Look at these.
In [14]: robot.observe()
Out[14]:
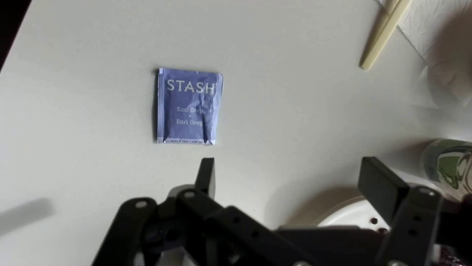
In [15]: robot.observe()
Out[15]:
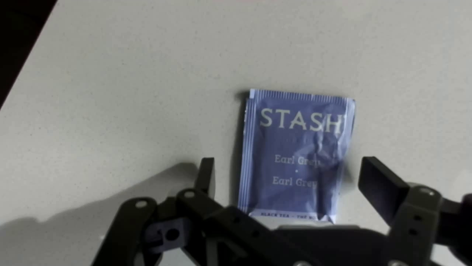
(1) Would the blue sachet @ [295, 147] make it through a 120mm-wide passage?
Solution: yes
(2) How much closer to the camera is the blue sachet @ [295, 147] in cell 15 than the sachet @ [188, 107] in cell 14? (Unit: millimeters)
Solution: 120
